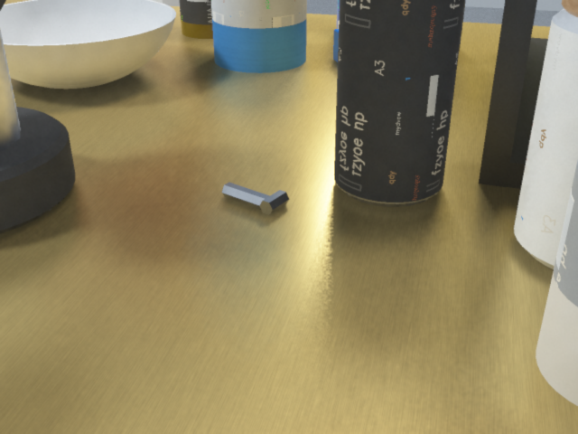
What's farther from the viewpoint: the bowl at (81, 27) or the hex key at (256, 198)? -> bowl
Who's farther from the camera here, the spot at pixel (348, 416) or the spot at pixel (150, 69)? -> spot at pixel (150, 69)
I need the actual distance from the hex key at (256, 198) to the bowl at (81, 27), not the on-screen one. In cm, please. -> 38
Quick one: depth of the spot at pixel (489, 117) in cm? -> 40
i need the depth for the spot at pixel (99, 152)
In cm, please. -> 47
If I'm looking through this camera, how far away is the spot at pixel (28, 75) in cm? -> 54
